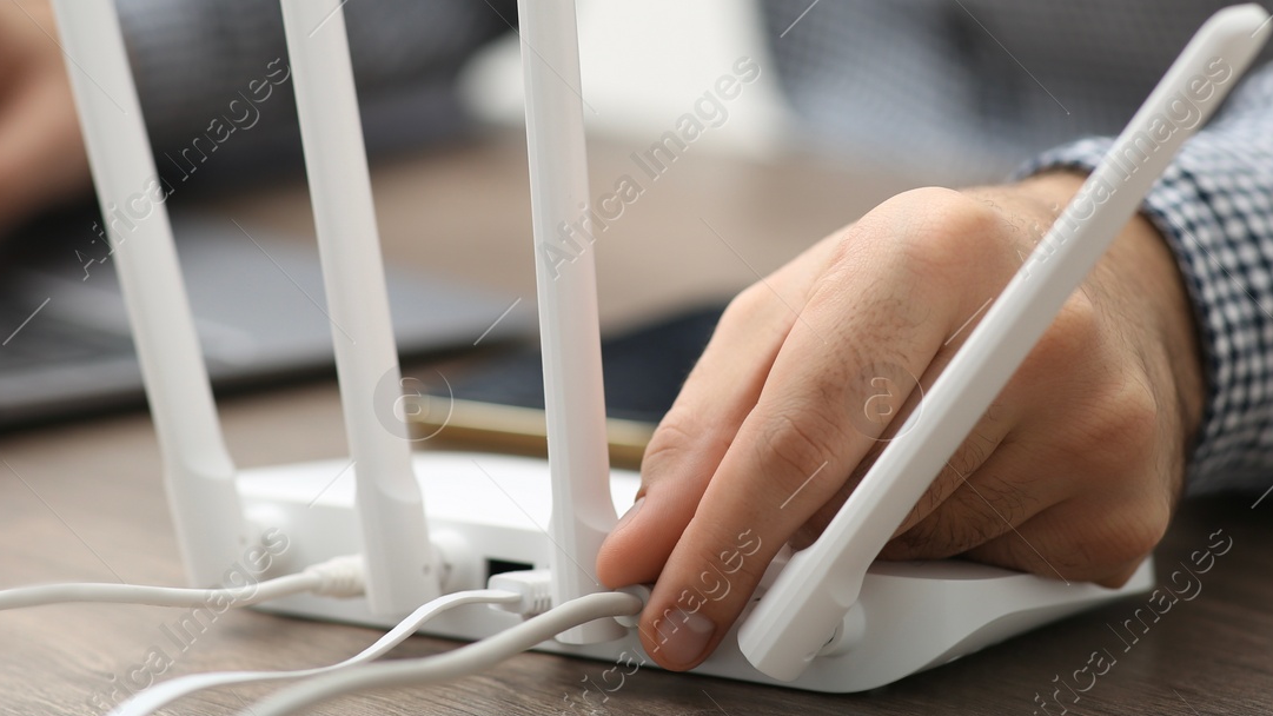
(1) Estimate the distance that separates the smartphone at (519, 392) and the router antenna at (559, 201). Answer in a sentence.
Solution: The vector from the smartphone at (519, 392) to the router antenna at (559, 201) has a length of 6.5in.
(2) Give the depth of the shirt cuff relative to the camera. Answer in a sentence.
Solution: Relative to the camera, the shirt cuff sits at a depth of 19.9in.
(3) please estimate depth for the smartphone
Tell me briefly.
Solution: Looking through the camera, the smartphone is about 22.8in away.
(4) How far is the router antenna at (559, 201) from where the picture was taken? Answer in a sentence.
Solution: The estimated depth of the router antenna at (559, 201) from the camera is 16.6in.
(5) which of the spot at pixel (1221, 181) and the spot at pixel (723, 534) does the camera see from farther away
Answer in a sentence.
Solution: From the camera's viewpoint, the farther of the spot at pixel (1221, 181) and the spot at pixel (723, 534) is the spot at pixel (1221, 181).
